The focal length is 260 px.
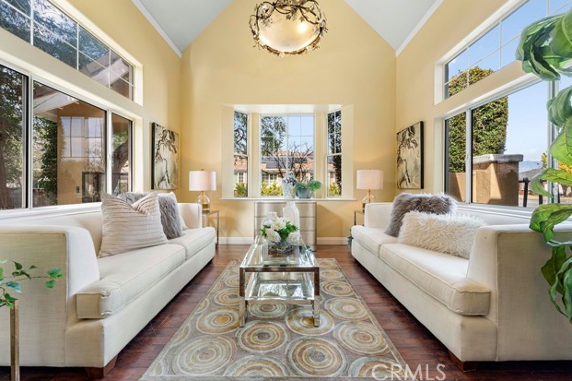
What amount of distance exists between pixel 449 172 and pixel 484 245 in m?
2.28

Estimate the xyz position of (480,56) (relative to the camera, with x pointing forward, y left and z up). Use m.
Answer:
(2.78, -2.08, 1.43)

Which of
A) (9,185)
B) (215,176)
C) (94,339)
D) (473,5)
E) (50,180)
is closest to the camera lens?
(94,339)

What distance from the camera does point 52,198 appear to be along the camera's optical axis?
2.29 metres

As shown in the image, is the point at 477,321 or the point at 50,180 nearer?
the point at 477,321

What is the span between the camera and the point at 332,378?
1.37 meters

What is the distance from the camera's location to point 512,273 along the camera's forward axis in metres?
1.37

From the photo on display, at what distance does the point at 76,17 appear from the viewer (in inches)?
96.8

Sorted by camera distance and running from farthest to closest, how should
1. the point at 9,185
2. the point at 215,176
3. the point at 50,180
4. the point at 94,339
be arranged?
1. the point at 215,176
2. the point at 50,180
3. the point at 9,185
4. the point at 94,339

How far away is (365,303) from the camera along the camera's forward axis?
2.23 m

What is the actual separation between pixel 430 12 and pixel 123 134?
429cm

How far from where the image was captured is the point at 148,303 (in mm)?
1754

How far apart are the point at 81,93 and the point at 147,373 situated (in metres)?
2.58

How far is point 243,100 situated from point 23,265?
3726 mm

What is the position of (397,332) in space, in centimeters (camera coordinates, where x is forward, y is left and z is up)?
(180, -77, -98)

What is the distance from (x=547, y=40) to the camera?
1.22 meters

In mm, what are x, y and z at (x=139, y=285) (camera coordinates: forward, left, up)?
(1619, 914, -592)

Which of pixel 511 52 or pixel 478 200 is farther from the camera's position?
pixel 478 200

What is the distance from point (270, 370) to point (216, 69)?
174 inches

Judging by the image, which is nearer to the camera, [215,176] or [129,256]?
[129,256]

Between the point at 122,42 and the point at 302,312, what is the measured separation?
347 cm

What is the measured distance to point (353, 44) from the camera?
441 centimetres

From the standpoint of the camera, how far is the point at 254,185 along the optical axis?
492 centimetres
